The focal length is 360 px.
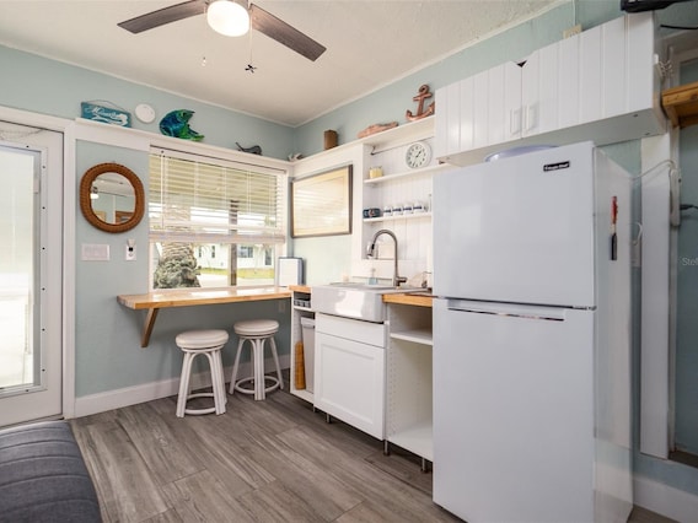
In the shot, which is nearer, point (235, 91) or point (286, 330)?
point (235, 91)

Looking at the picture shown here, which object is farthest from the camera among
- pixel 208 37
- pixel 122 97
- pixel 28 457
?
pixel 122 97

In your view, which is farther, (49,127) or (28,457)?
(49,127)

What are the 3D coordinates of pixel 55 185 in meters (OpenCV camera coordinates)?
(-2.14, -0.55, 2.53)

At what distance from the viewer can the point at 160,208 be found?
3.06 meters

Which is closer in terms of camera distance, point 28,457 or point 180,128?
point 28,457

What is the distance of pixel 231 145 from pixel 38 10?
5.28ft

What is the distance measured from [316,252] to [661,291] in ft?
8.54

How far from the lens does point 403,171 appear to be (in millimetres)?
2894

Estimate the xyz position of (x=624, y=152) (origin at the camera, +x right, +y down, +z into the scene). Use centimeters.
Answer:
(138, -54, 187)

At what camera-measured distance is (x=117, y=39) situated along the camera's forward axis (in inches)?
92.0

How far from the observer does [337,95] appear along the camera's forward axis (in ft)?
10.6

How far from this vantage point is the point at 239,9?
1.57 meters

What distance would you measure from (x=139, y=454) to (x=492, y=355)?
208cm

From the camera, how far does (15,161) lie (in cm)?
242

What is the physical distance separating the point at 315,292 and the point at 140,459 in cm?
144

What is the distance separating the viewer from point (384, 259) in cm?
297

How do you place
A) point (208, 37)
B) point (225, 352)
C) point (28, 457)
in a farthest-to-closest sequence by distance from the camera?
point (225, 352) > point (208, 37) > point (28, 457)

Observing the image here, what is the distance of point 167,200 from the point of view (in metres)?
3.10

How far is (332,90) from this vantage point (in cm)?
314

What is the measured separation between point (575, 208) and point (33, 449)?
6.90 ft

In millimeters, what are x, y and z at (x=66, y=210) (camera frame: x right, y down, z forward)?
(-2068, -373, 2547)

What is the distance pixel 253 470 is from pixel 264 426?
1.72ft
